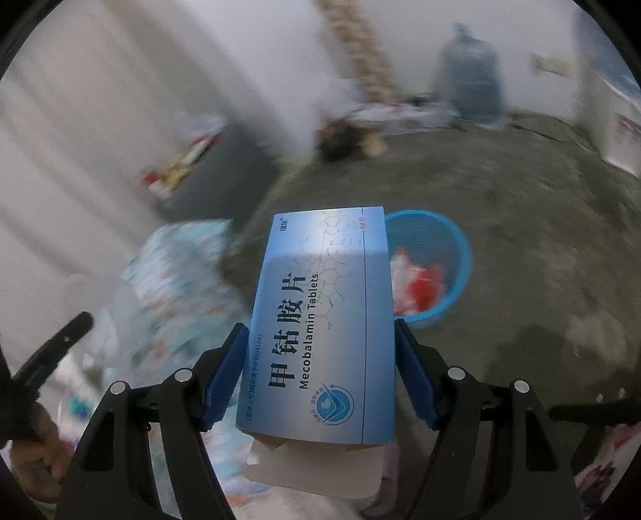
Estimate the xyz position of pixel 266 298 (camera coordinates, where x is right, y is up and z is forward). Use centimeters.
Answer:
(-2.5, -1.7, 11.9)

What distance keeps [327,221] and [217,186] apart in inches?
41.24

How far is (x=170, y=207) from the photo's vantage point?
0.887 m

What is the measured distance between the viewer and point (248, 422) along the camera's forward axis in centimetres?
8.3

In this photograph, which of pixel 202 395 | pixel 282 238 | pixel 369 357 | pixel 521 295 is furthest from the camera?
pixel 521 295

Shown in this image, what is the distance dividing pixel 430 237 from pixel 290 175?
3.039 ft

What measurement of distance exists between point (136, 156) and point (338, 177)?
1.048 meters

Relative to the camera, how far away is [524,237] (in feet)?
1.660

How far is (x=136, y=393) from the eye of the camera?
6.1 cm

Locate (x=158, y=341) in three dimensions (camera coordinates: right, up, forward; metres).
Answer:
(-0.207, -0.100, 0.263)

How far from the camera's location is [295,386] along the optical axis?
0.299 feet

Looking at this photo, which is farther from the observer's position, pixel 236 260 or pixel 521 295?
pixel 236 260

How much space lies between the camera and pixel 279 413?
0.278ft

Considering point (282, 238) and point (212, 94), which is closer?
point (282, 238)

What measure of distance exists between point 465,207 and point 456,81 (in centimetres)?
59.6

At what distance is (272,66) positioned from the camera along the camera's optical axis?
2.903 feet

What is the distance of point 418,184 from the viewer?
0.789m

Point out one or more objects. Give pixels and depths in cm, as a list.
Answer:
- blue basket (453, 256): 45.6 cm
- tablet box (321, 320): 10.7 cm
